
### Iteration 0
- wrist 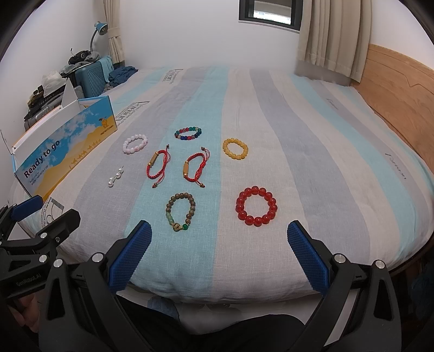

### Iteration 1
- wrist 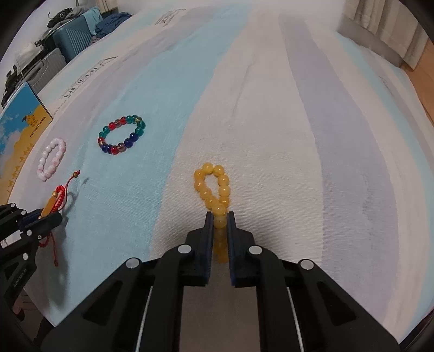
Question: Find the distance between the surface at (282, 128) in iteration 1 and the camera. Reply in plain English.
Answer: The camera is 18.0 cm from the surface at (282, 128) in iteration 1.

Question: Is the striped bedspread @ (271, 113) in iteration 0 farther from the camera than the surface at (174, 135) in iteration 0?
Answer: Yes.

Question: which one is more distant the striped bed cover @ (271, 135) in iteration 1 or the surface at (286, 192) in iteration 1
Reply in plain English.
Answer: The farther one is the striped bed cover @ (271, 135) in iteration 1.

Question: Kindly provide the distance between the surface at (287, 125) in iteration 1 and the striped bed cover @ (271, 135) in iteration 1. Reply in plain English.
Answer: Best guess: 3.0 cm.

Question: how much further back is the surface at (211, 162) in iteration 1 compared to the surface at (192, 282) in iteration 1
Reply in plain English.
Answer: About 9.3 cm further away.

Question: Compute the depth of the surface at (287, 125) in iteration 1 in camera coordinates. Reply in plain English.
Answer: I'd say 18.2 cm.

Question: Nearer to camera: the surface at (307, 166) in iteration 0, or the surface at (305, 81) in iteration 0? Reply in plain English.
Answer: The surface at (307, 166) in iteration 0.

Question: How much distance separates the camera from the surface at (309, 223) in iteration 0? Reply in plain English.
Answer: Roughly 24.9 cm from the viewpoint.

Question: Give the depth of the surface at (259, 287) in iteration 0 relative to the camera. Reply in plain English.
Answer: I'd say 18.8 cm.

